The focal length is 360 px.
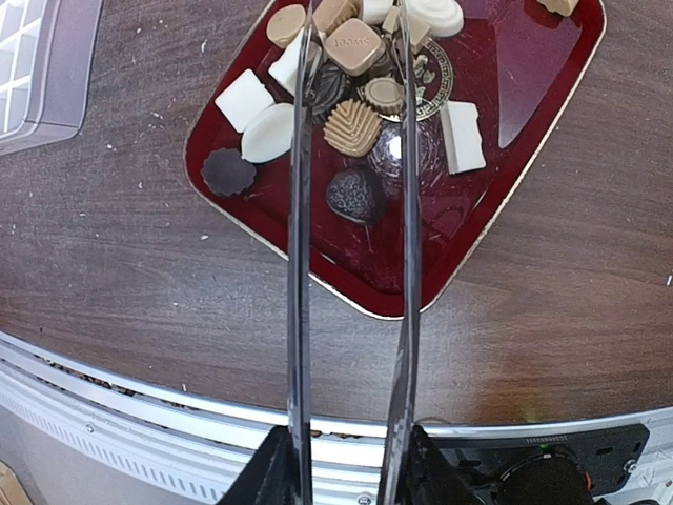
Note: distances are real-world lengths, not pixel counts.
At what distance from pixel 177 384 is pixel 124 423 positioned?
0.095 m

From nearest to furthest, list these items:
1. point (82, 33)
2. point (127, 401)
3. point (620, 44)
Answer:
point (620, 44) < point (82, 33) < point (127, 401)

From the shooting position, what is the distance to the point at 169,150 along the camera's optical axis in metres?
0.212

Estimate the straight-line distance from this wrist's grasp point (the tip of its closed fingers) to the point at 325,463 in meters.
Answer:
0.175

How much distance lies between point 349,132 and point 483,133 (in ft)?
0.243

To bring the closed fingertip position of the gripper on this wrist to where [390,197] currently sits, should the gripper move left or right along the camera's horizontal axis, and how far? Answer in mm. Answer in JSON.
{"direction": "right", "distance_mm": 25}

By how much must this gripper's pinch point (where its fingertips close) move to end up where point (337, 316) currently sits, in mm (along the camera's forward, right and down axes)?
(120, -4, -15)

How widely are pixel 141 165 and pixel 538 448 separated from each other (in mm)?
342

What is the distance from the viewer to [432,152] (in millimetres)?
185

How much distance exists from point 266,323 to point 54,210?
0.712ft

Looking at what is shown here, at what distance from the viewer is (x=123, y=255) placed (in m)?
0.231

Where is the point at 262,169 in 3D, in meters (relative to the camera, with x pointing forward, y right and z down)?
(0.200, -0.046, -0.046)

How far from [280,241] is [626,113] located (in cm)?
22.9

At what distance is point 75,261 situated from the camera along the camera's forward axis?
0.241 metres

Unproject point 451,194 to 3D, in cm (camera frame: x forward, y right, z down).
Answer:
(18.7, 6.0, -3.0)

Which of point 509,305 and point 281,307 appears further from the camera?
point 281,307

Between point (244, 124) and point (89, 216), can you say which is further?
point (89, 216)

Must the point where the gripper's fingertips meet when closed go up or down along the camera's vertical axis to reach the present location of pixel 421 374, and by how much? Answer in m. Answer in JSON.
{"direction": "down", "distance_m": 0.023}

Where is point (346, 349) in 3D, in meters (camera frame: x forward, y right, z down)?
(0.215, 0.003, 0.062)

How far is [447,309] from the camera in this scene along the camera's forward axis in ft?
0.659

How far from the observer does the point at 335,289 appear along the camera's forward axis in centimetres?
18.7

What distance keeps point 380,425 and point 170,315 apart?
0.539 feet

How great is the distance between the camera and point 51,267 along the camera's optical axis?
0.248 metres

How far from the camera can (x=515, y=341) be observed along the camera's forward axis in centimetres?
19.7

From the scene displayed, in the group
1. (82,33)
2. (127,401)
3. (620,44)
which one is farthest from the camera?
(127,401)

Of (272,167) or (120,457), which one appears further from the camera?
(120,457)

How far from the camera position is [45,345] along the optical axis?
0.879 feet
